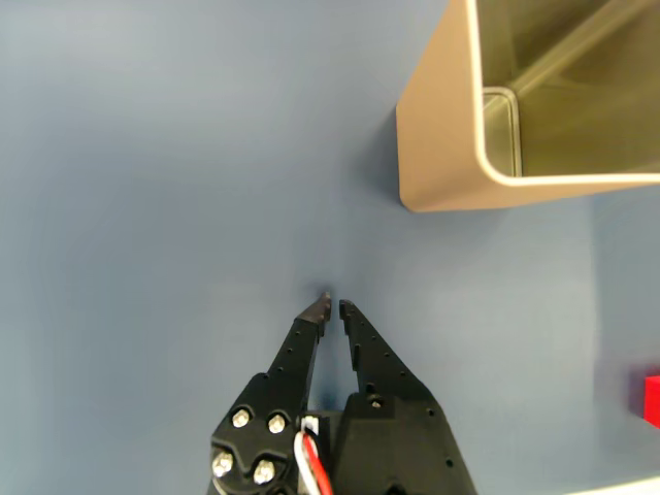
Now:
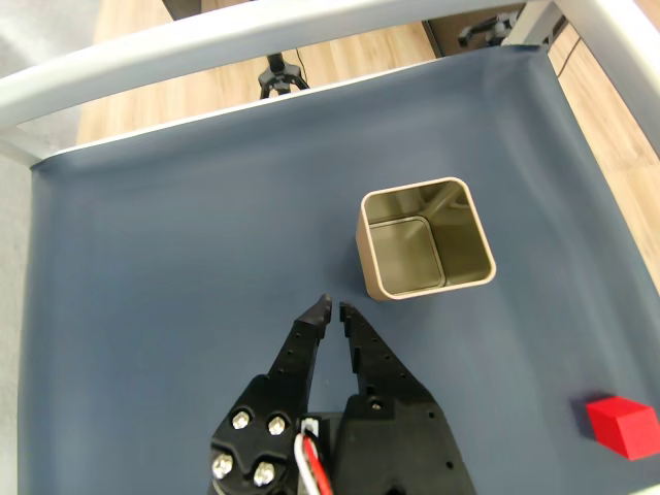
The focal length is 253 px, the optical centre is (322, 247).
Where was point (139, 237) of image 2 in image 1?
[55, 40]
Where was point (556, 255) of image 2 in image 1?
out of view
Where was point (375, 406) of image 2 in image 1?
on the gripper
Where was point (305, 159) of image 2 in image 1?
out of view
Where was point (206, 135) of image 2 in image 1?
out of view
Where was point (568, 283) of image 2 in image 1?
out of view
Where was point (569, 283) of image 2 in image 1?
out of view
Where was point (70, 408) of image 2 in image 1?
out of view
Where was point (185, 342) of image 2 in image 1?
[122, 207]
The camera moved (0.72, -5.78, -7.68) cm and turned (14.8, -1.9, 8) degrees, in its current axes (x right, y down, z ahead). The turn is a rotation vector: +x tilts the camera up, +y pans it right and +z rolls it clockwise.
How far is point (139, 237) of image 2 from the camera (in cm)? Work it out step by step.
In image 1: (55, 40)
Lens distortion: too large to triangulate
Depth ≈ 27.8 cm
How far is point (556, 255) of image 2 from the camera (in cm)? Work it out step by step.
In image 1: out of view, so can't triangulate
Depth ≈ 23.0 cm
